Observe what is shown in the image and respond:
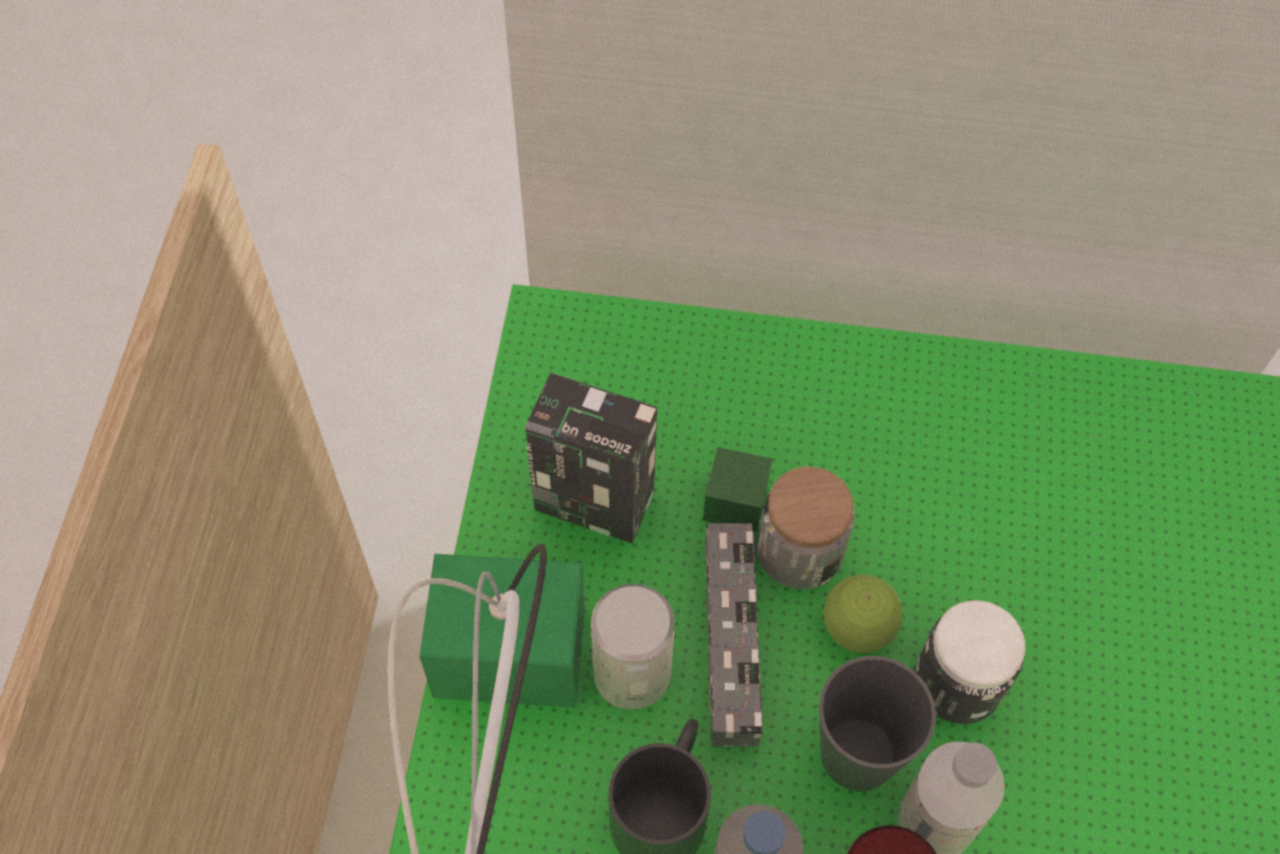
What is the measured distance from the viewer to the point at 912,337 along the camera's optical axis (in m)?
1.484

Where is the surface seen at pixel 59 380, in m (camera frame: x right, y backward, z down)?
(-0.946, -2.497, -0.076)

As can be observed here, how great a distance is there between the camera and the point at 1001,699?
126.2 centimetres

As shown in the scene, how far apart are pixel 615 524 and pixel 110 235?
1621 millimetres

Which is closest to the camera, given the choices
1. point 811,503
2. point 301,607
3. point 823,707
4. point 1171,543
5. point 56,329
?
point 823,707

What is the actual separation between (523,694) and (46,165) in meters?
1.856

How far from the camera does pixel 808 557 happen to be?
1.289 m

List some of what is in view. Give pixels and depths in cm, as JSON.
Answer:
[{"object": "can", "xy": [632, 646], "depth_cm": 119.7}, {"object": "mug", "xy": [660, 798], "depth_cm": 125.7}]

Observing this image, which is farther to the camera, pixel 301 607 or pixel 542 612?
pixel 301 607

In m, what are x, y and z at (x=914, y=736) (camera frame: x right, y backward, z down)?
(0.219, -1.222, 0.247)

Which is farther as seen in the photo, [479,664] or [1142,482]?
[1142,482]

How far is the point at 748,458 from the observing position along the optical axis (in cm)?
136.1

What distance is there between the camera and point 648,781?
1.264 metres

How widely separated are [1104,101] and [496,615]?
68.5 centimetres

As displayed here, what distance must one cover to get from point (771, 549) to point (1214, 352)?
2.051ft

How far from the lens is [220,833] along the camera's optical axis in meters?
1.666

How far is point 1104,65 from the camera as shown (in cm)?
129.7

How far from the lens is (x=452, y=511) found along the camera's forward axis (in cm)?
238.9
